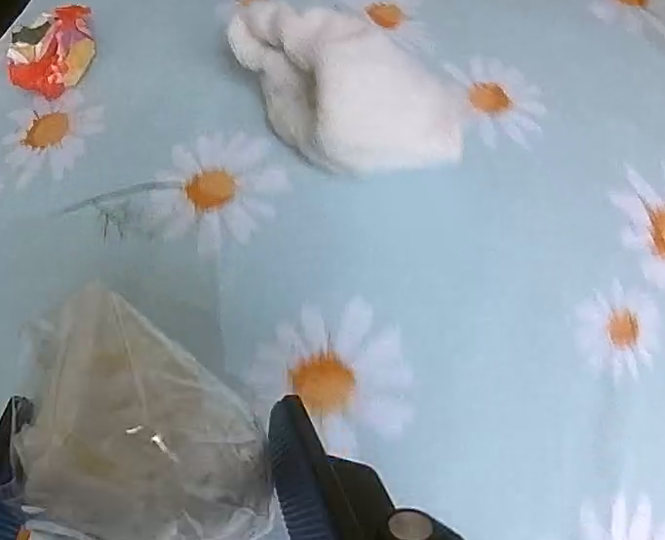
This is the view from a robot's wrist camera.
Input: Please report how much more distance separates the camera from the surface at x=85, y=125 than from the surface at x=594, y=202.
[A] 7.1 cm
[B] 4.6 cm
Output: [B] 4.6 cm
Input: I'd like the distance from the camera to the surface at x=39, y=68.
[A] 41.5 cm
[B] 17.6 cm
[C] 11.5 cm
[D] 27.0 cm
Output: [D] 27.0 cm
Input: Estimate the distance between the camera and the surface at x=407, y=169.
[A] 24.7 cm
[B] 13.7 cm
Output: [A] 24.7 cm
Input: How far is the surface at x=190, y=162 from me, looking through this camera?
[A] 13.9 cm
[B] 25.9 cm
Output: [B] 25.9 cm
Input: Estimate the true distance between the surface at x=39, y=68 and the surface at x=47, y=213.
[A] 3.8 cm
[B] 8.3 cm
[C] 5.6 cm
[D] 2.6 cm
Output: [B] 8.3 cm
Input: Could you estimate how far the surface at x=47, y=213 is from the camera?
[A] 25.5 cm
[B] 49.1 cm
Output: [A] 25.5 cm
Input: How long would a straight line from the surface at x=594, y=202 to the surface at x=85, y=125 be?
[A] 24.3 cm
[B] 16.7 cm
Output: [A] 24.3 cm
